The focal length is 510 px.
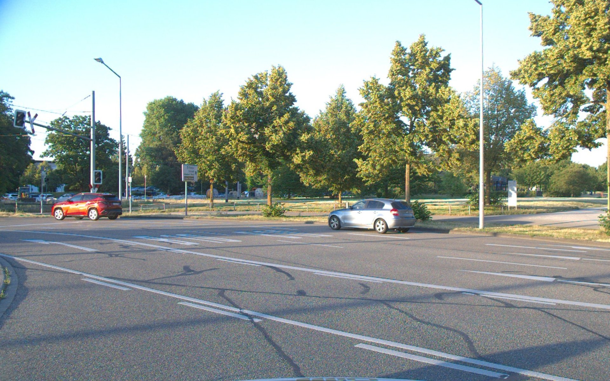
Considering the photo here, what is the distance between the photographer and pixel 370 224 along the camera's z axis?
21.6 m

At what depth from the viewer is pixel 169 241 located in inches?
656

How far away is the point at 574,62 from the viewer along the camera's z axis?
18.2 meters

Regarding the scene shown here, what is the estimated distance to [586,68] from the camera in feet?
59.5

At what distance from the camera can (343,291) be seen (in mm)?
8142

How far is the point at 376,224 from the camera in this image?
21484 mm

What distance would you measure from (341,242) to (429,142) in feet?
42.4

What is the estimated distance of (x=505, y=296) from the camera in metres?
7.99

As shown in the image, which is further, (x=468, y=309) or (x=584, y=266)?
(x=584, y=266)

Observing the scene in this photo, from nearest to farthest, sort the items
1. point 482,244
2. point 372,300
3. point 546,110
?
point 372,300, point 482,244, point 546,110

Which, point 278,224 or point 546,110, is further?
point 278,224

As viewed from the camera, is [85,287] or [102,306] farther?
[85,287]

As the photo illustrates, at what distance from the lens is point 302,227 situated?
24207 millimetres

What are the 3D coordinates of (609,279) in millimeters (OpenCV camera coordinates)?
(5729, 1674, 9804)

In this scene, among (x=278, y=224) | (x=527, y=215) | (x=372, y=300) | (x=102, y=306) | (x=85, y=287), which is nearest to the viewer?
(x=102, y=306)

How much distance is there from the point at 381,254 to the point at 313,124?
2656 cm

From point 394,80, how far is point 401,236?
9.23m

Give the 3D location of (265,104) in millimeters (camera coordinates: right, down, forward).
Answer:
(-3100, -5461, 35638)

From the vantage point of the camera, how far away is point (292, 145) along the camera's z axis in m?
32.7

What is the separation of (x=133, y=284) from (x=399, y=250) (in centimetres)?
791

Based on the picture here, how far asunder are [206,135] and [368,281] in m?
36.2

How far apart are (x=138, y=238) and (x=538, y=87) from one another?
1698cm

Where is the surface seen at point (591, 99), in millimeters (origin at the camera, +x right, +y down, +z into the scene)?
(11577, -3467, 21136)
